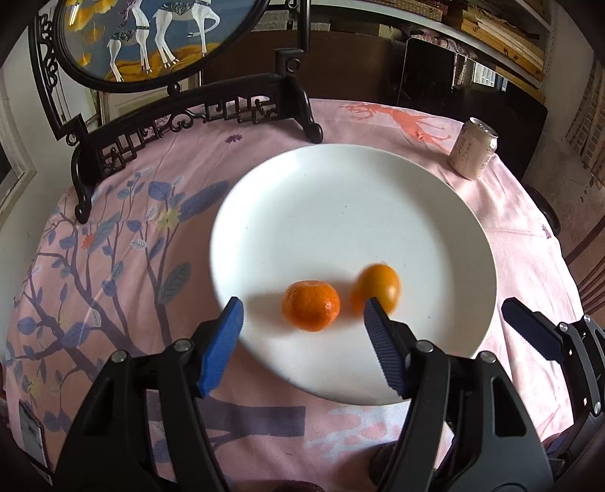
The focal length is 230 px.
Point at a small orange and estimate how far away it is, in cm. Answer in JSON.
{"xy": [309, 303], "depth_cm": 13.9}
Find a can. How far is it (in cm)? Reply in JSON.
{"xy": [475, 145], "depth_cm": 25.2}
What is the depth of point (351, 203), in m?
0.236
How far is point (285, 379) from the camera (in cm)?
11.3
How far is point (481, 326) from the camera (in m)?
0.134
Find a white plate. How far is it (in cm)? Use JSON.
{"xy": [322, 212], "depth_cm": 22.9}
